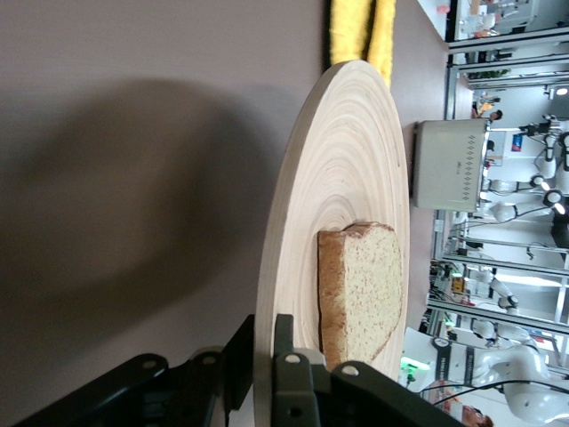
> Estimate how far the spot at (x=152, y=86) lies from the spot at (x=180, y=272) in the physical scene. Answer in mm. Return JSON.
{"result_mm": 118}
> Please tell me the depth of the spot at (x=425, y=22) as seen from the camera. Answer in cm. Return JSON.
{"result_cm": 96}
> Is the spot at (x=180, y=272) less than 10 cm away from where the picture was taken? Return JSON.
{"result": false}
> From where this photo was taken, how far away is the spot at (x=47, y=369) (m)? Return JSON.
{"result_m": 0.16}
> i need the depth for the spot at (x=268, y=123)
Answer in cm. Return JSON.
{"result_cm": 31}
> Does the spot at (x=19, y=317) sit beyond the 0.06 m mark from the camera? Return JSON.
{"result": true}
